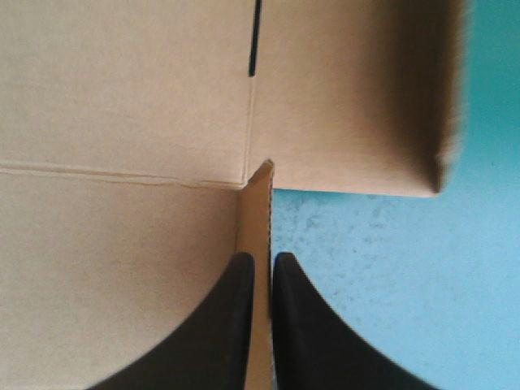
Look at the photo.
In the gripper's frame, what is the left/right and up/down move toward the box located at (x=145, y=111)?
Go 2.5 inches left and 1.1 inches up.
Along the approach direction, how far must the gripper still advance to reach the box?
Roughly 4.4 inches ahead of the tips.
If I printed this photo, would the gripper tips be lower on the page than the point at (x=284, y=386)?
No.
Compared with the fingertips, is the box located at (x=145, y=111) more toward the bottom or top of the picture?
The box located at (x=145, y=111) is nearer the top of the picture than the fingertips.
